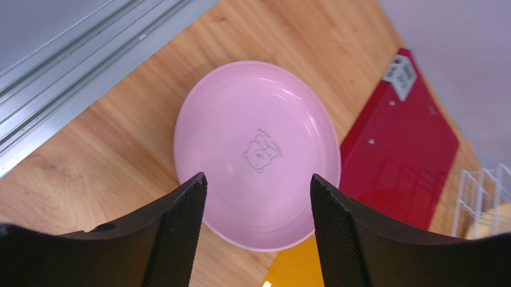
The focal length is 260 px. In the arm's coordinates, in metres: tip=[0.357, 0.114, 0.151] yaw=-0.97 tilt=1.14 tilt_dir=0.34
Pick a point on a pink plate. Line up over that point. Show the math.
Pink plate: pixel (256, 138)
Going straight down, the gripper lands at: (194, 186)
Gap right in the image ≈ 0.068 m
Gap up in the image ≈ 0.057 m
Image right, in the arm's axes = (cos(yaw), sin(yaw)) = (cos(-0.97), sin(-0.97)) = (0.565, -0.825)
Image up, in the arm's axes = (-sin(yaw), cos(yaw)) = (0.825, 0.565)
Move = gap right · image right + gap up · image up = 0.068 · (0.565, -0.825) + 0.057 · (0.825, 0.565) = (0.085, -0.024) m
Target = tip + move = (0.357, 0.114) + (0.085, -0.024) = (0.442, 0.090) m
Length of the move = √(0.085² + (-0.024)²) = 0.088 m
Lined up to begin with (within 0.02 m)? 0.088 ≥ 0.02, so no
